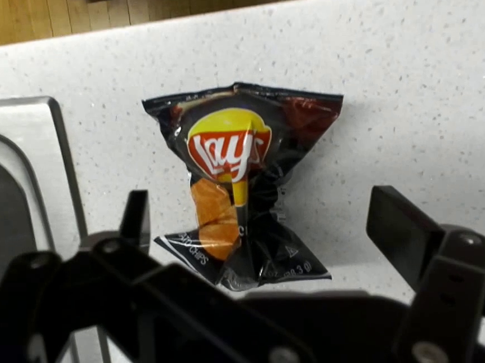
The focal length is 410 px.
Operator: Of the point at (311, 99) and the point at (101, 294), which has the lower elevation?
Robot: The point at (311, 99).
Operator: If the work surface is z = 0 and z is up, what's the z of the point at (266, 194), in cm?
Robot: Around 3.3 cm.
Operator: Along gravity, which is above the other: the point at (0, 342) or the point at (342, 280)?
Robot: The point at (0, 342).
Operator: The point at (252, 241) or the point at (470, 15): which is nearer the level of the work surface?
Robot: The point at (470, 15).
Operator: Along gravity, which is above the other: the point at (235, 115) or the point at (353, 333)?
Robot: The point at (353, 333).
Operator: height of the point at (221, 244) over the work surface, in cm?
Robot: Around 4.6 cm.
